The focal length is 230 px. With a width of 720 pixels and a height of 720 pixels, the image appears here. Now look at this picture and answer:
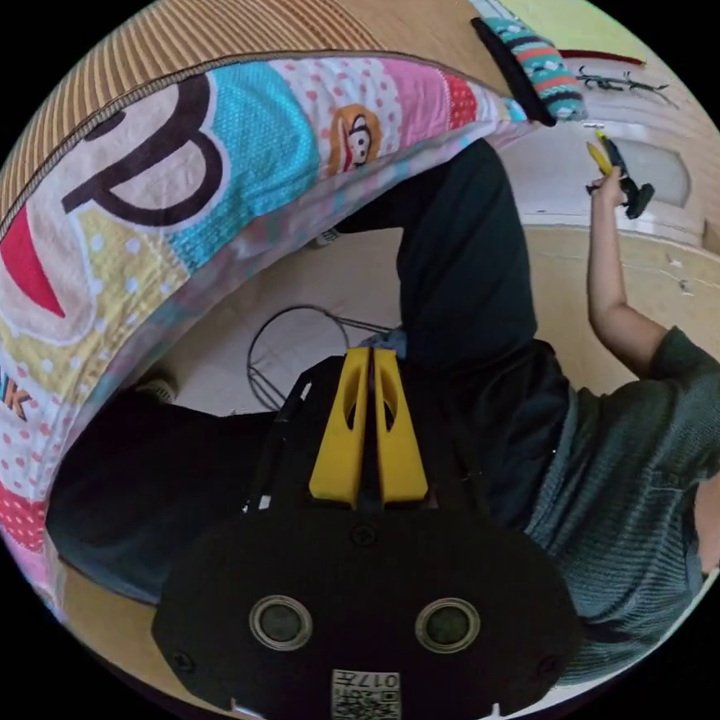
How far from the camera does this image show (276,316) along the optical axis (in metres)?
0.71

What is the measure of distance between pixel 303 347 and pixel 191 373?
1.264ft

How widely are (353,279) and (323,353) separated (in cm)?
28.8

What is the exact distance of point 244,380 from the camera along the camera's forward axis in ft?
2.32

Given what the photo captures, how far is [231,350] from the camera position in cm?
66.8

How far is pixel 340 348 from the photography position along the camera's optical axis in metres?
0.85

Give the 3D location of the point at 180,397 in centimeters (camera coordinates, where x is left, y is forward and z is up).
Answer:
(58.4, 62.1, -12.3)

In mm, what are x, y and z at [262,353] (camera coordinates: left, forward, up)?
(319, 717, 19)

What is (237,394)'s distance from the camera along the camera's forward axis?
70.2 cm

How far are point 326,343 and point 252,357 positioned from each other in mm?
261

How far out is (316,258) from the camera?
2.387 feet

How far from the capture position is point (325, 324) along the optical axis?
0.81 m

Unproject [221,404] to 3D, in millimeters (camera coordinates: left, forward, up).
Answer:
(455, 680, -147)

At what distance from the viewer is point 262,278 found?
0.67m

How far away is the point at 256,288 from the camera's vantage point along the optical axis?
66.4 cm
